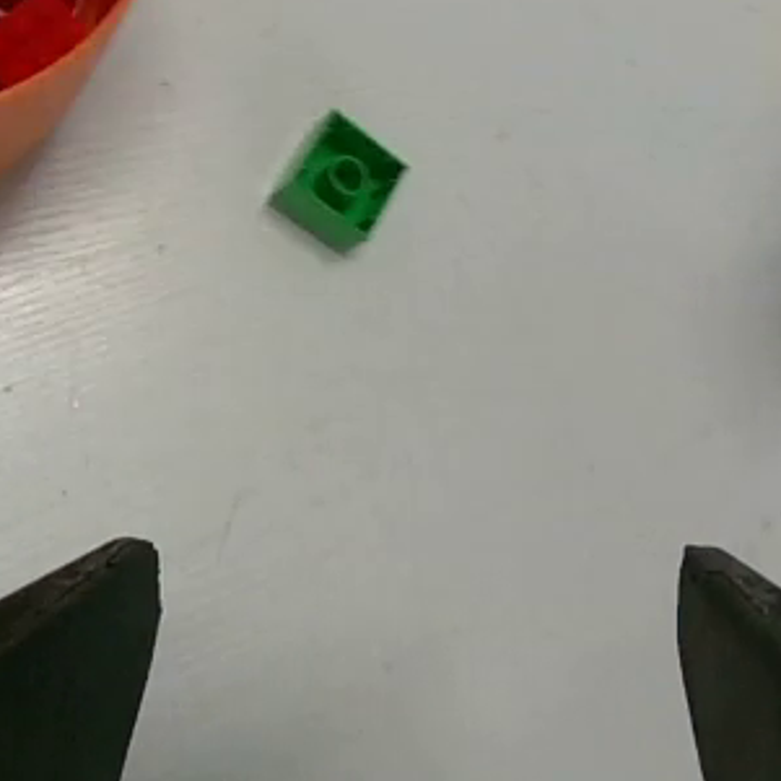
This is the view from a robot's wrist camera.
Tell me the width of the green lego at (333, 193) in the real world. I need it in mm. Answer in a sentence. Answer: The span of the green lego at (333, 193) from edge to edge is 32 millimeters.
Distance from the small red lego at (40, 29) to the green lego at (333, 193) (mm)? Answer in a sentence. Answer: Measured in 3D, the distance from the green lego at (333, 193) to the small red lego at (40, 29) is 117 millimeters.
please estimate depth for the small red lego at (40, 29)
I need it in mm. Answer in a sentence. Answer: The distance from the camera to the small red lego at (40, 29) is 235 millimeters.
